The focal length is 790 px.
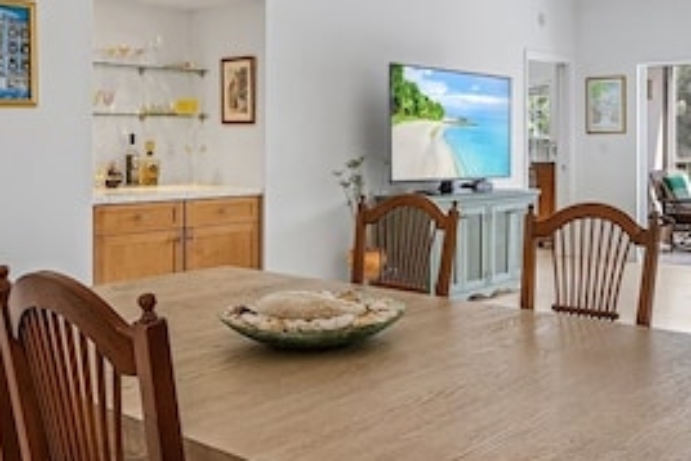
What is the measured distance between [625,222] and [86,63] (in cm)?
307

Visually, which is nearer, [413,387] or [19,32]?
[413,387]

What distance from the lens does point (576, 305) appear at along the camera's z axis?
229cm

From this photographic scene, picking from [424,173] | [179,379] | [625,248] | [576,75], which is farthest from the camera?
[576,75]

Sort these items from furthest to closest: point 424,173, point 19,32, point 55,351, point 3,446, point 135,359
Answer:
point 424,173
point 19,32
point 3,446
point 55,351
point 135,359

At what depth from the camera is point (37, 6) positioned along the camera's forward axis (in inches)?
157

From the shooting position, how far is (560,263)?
91.0 inches

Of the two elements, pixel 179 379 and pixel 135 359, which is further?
pixel 179 379

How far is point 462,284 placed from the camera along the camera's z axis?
5.71 meters

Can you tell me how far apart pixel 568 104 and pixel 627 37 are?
0.93 metres

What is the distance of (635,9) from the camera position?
728 cm

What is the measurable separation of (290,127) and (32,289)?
13.5 feet

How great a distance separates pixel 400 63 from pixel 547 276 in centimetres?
249

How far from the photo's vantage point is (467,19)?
251 inches

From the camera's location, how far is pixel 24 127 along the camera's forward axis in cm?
404

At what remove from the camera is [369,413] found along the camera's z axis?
132 cm

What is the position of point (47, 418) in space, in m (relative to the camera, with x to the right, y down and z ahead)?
(-0.39, 0.25, 1.20)

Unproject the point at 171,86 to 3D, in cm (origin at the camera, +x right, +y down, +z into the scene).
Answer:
(-110, -97, 539)

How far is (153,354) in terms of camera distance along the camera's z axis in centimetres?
93

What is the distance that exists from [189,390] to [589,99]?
23.2 ft

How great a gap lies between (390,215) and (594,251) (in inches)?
29.5

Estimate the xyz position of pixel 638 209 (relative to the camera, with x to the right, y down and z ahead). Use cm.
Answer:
(301, -21, 768)

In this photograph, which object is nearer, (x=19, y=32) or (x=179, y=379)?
(x=179, y=379)
